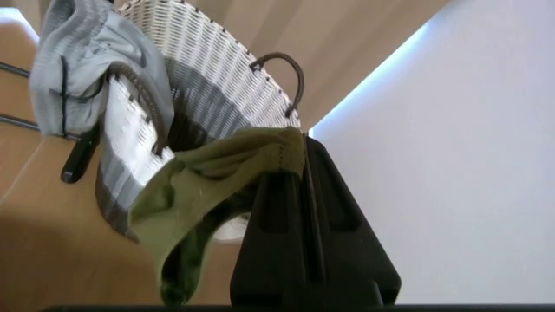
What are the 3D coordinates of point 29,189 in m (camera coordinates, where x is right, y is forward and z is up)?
(-0.569, 0.639, -0.072)

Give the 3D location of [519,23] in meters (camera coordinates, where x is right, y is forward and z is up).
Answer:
(0.512, 0.602, 0.285)

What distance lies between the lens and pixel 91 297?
24.13 inches

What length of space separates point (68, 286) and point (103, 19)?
0.55 meters

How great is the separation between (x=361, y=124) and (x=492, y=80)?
376 mm

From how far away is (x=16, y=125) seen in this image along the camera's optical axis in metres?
0.68

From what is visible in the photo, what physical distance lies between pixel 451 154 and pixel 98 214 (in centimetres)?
85.0

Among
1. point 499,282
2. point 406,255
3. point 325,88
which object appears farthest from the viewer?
point 325,88

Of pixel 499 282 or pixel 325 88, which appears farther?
pixel 325 88

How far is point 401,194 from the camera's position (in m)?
0.73

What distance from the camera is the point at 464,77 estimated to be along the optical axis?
2.199 feet

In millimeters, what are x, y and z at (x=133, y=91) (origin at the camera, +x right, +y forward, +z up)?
(-203, 396, 93)

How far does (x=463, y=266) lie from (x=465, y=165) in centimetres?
20.8

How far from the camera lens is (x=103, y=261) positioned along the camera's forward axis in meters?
0.65

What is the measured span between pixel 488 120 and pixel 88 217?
93.4 cm

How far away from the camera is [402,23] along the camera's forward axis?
0.83 meters

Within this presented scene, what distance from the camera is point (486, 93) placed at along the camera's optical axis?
621 millimetres

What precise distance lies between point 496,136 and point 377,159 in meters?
0.30

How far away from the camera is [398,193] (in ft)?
2.40

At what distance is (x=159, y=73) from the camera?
1.593 ft

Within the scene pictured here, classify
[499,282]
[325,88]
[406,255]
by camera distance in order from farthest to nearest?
[325,88] > [406,255] > [499,282]

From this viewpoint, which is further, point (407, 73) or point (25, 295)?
point (407, 73)

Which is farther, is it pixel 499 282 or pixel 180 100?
pixel 180 100
